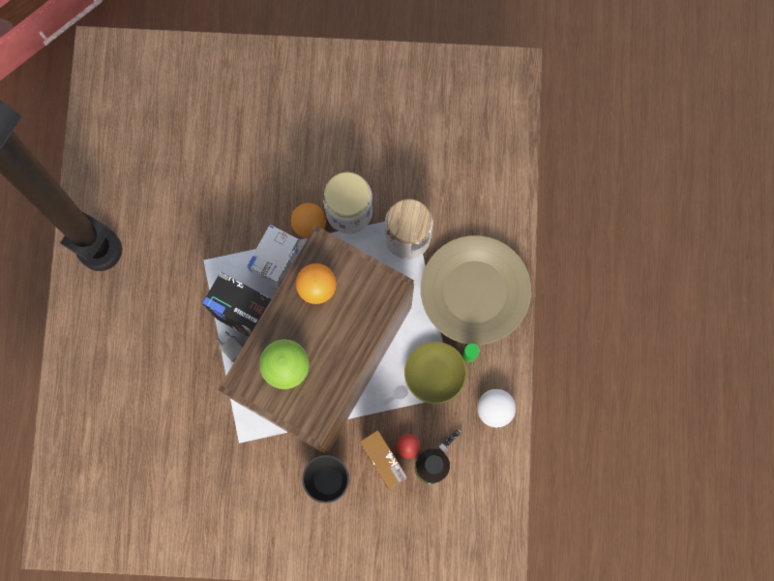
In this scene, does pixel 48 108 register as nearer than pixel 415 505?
No

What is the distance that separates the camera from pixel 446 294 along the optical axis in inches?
84.57

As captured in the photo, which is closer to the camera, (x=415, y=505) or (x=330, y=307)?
(x=330, y=307)

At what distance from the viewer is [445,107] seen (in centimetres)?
221.5

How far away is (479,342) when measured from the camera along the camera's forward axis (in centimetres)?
211.4

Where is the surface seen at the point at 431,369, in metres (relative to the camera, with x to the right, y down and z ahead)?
(0.079, 0.141, 2.124)

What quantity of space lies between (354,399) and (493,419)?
24.6 centimetres

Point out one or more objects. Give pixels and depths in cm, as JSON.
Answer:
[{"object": "bowl", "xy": [435, 373], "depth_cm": 212.2}, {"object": "ball", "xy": [496, 408], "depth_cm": 204.9}]

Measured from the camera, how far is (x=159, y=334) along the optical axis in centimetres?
214.0

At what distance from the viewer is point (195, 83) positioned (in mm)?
2224

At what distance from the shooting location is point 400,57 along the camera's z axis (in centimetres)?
223.3

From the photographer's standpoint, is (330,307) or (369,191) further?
(369,191)

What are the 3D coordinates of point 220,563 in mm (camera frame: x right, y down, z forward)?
(-290, 474, 2068)

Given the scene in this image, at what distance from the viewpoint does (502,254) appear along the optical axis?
7.049 ft

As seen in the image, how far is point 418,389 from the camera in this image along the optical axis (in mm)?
2110

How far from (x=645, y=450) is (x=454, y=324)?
93.5 centimetres

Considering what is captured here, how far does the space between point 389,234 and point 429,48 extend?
408 millimetres

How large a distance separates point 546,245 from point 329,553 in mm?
1152
